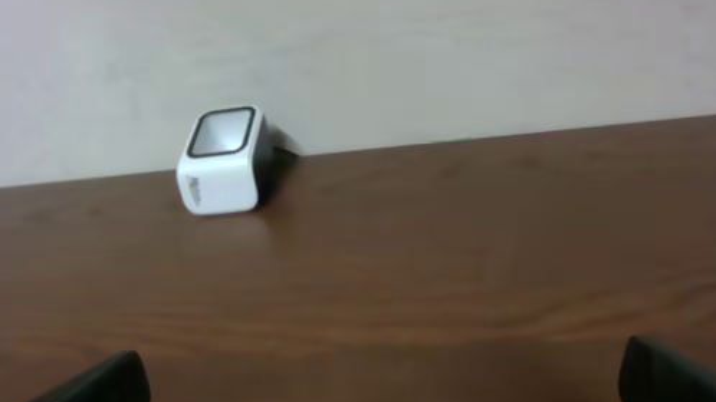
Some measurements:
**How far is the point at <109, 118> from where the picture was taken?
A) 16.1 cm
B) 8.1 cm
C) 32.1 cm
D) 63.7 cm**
D

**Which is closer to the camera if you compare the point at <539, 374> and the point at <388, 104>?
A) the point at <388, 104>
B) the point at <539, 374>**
B

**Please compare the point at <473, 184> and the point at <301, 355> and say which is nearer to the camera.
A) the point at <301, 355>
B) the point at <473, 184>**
A

